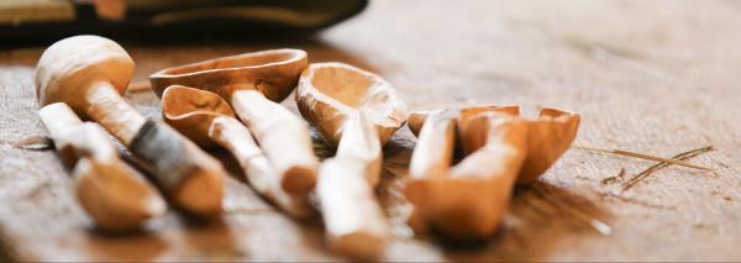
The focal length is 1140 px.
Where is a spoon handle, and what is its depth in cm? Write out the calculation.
Pixel: (161, 152)
Opposite edges: (85, 89), (220, 204)
Size in the image = √((220 − 85)² + (204 − 89)²) = 177 px
Actual size ≈ 8.8 cm
Distance from the camera = focal length × actual size ÷ size in the image = 1140 × 8.8 ÷ 177 = 56.7 cm
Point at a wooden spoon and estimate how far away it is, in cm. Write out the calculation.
Pixel: (105, 105)
Opposite edges: (51, 46), (219, 206)
Size in the image = √((219 − 51)² + (206 − 46)²) = 232 px
Actual size ≈ 13.1 cm
Distance from the camera = focal length × actual size ÷ size in the image = 1140 × 13.1 ÷ 232 = 64.4 cm
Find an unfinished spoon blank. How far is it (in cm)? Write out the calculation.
Pixel: (358, 150)
Opposite edges: (341, 63), (358, 256)
Size in the image = √((358 − 341)² + (256 − 63)²) = 194 px
Actual size ≈ 10.5 cm
Distance from the camera = focal length × actual size ÷ size in the image = 1140 × 10.5 ÷ 194 = 61.7 cm
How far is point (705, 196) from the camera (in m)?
0.648
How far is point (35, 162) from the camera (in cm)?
63.8
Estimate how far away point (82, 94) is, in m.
0.659
